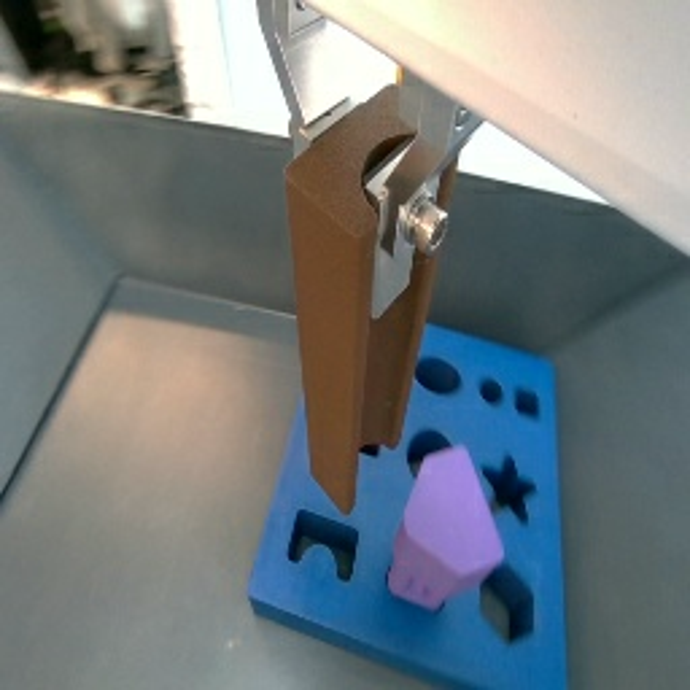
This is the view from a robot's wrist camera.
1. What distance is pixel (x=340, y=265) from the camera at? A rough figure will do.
118 mm.
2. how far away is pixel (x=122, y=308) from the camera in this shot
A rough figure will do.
485 mm.
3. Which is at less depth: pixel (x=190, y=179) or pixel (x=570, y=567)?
Pixel (x=570, y=567).
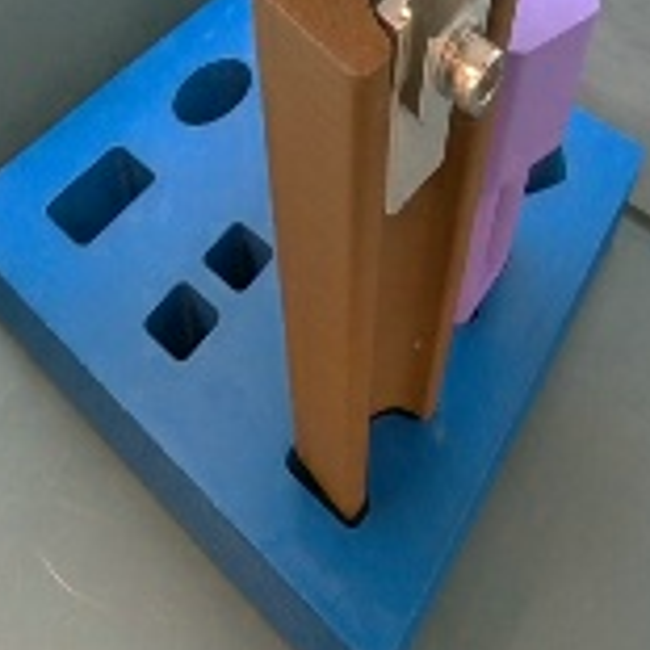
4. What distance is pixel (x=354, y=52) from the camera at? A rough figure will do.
102 mm.
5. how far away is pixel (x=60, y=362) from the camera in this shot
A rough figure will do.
272 mm.
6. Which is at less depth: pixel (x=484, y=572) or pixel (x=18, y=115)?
Pixel (x=484, y=572).
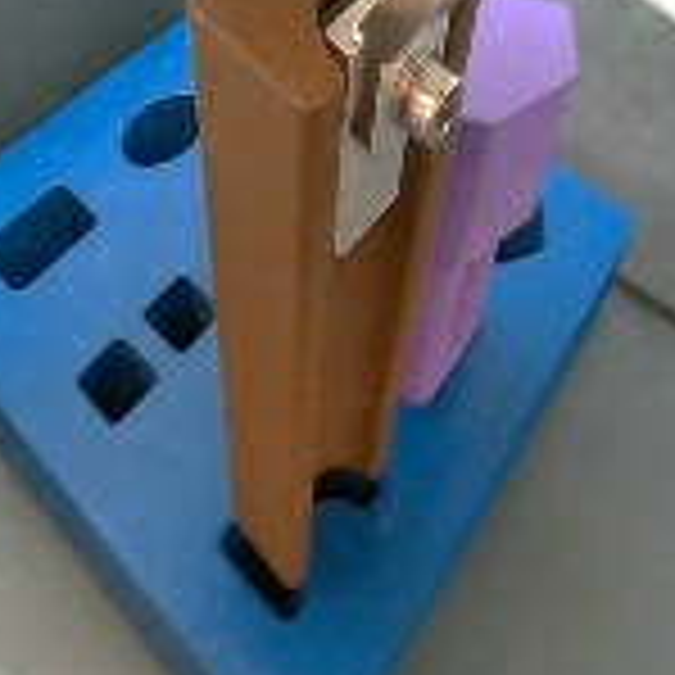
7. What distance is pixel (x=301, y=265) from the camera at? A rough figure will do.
124 mm.
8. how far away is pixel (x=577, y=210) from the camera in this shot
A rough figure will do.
320 mm.
